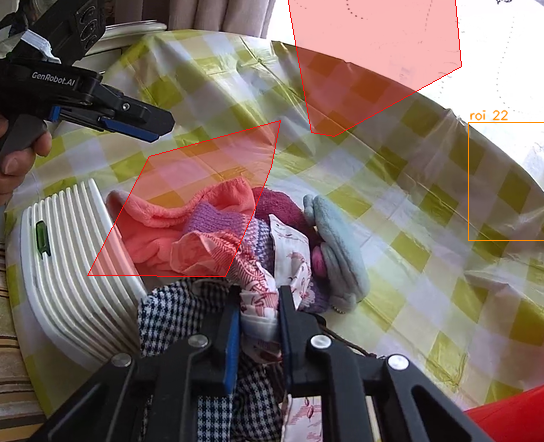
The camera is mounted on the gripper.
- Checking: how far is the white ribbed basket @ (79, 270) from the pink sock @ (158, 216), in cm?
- That's roughly 11.3 centimeters.
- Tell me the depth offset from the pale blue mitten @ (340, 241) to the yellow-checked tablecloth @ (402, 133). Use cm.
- 18.2 centimeters, approximately.
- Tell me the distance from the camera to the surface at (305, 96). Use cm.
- 45.6 centimeters from the camera.
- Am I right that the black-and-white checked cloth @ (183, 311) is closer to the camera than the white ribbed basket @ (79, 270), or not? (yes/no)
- no
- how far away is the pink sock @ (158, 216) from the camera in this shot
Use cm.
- 18.7 centimeters.
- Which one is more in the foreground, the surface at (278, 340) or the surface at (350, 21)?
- Pretty sure it's the surface at (278, 340).
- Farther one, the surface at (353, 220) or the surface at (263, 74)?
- I'd go with the surface at (263, 74).
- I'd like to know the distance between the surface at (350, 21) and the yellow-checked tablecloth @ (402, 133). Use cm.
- Roughly 27.8 centimeters.
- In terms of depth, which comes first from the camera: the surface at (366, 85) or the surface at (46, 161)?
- The surface at (46, 161), I think.
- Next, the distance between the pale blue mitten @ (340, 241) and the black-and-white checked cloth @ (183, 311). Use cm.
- Somewhere around 13.7 centimeters.
